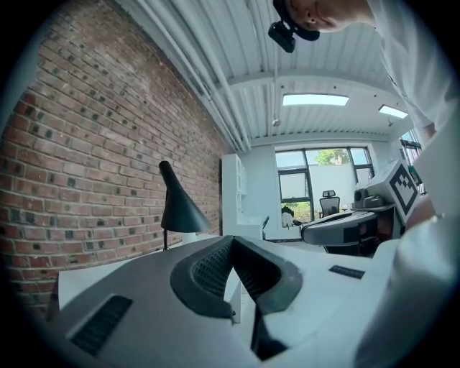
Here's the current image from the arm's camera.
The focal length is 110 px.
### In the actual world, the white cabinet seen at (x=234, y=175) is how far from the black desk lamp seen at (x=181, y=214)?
Approximately 152.8 centimeters

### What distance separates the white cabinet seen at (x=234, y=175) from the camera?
Approximately 177.0 centimeters

